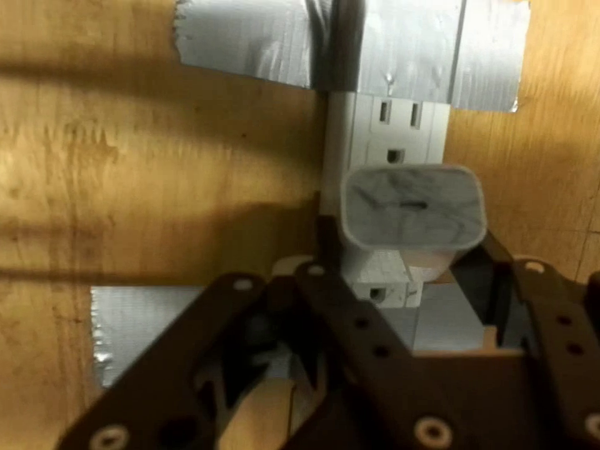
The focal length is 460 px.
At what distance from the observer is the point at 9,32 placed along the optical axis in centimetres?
16.6

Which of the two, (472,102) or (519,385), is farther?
(472,102)

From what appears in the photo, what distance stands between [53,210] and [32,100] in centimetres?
4.1

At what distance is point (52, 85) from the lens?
172mm

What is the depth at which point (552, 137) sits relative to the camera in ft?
0.718

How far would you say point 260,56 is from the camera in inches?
7.22

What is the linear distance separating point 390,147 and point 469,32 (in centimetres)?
7.1

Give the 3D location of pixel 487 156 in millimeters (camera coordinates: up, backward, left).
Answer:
(33, -214, -90)

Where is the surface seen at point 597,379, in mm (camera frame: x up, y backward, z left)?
(-26, -73, -49)

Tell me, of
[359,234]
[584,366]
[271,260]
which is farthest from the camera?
[271,260]

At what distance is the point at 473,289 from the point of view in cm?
14.2

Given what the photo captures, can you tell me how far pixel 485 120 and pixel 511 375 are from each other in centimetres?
15.4

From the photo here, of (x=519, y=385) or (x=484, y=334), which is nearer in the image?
(x=519, y=385)

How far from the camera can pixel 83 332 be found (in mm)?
197

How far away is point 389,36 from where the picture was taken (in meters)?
0.164

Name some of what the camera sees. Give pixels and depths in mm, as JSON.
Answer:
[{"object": "charging adaptor", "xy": [412, 208], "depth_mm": 138}]

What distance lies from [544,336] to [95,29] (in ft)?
0.571

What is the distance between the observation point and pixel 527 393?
82 mm
